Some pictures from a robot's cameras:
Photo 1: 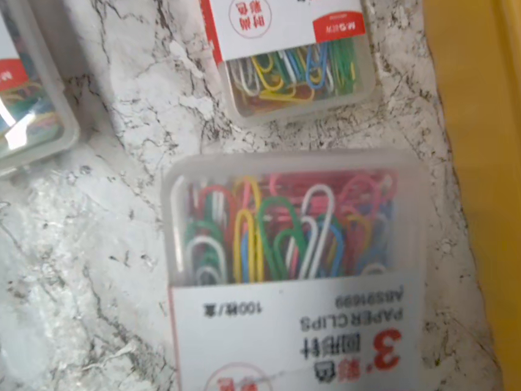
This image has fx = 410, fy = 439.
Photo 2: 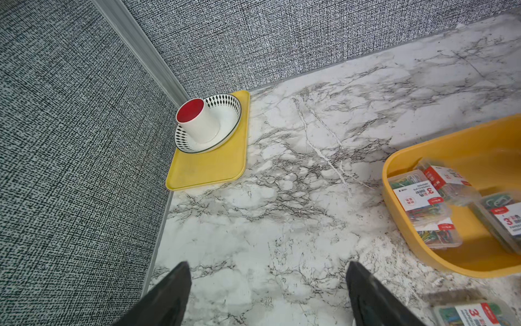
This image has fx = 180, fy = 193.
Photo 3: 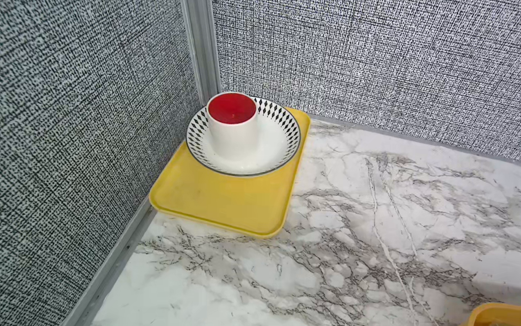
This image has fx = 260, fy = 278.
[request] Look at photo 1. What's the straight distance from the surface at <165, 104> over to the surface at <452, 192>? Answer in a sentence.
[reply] That's roughly 12.0 centimetres.
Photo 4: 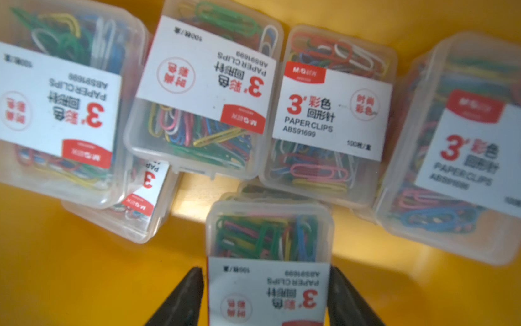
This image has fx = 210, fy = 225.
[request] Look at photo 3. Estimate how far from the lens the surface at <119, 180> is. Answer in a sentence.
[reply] The depth is 43.6 centimetres.
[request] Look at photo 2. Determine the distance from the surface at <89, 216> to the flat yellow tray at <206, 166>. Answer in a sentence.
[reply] I get 23.3 centimetres.
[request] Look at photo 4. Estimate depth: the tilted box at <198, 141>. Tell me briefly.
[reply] Somewhere near 8.6 centimetres.
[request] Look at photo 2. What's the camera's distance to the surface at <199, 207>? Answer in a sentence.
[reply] It's about 41.2 centimetres away.
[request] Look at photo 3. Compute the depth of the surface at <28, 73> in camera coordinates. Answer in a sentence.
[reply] It's 29.5 centimetres away.
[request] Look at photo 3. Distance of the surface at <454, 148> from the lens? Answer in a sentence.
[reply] It's 52.1 centimetres away.
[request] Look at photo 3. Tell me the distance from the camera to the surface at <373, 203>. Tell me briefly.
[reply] About 43.0 centimetres from the camera.
